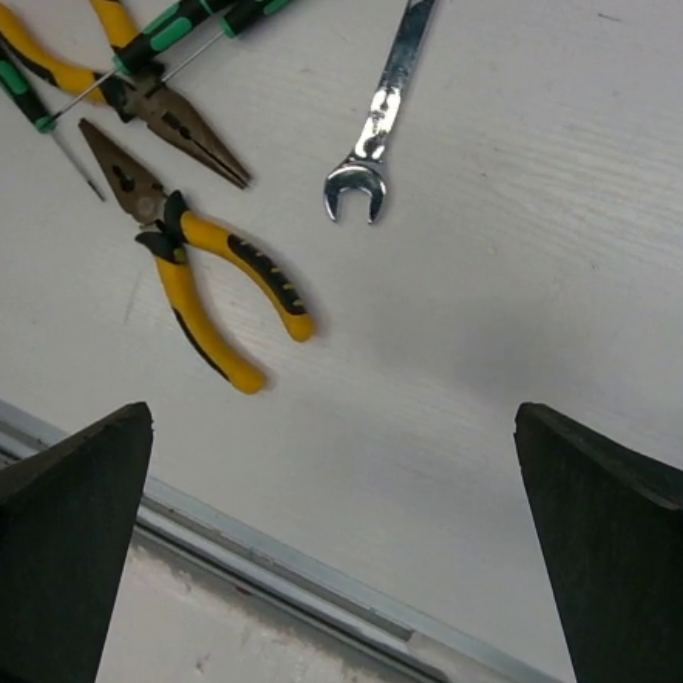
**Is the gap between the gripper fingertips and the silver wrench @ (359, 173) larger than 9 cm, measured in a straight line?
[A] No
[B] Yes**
B

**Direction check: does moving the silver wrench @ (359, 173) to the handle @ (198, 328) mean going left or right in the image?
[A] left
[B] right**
A

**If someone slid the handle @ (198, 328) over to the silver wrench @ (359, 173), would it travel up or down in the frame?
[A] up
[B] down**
A

